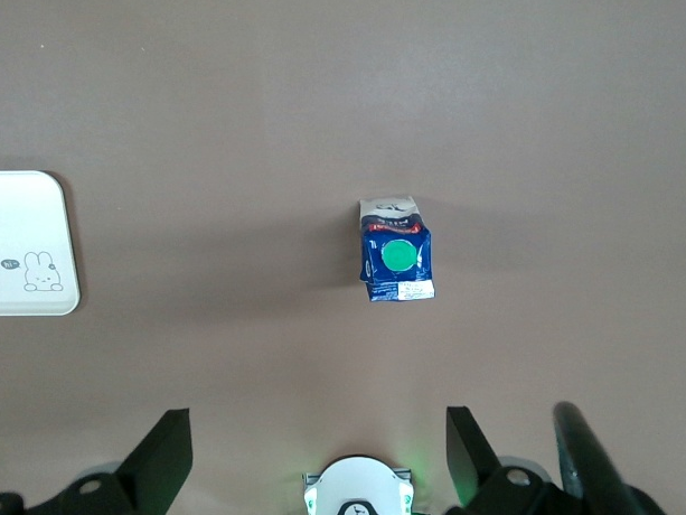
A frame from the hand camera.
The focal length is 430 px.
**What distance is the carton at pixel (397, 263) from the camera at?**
around 17.0 inches

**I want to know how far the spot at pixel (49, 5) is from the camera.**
around 22.4 inches

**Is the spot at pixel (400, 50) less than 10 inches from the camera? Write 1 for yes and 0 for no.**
0

